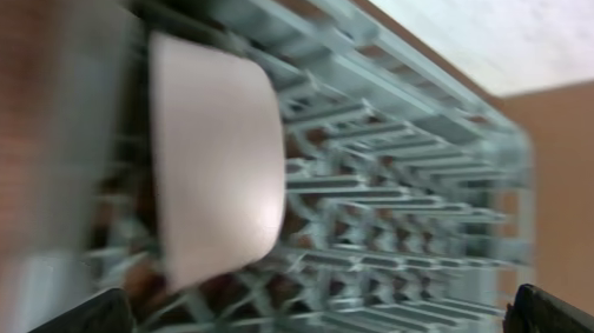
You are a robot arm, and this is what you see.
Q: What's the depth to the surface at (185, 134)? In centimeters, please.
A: roughly 14.6 cm
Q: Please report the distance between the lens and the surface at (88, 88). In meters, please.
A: roughly 0.183 m
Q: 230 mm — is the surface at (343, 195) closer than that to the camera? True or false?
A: false
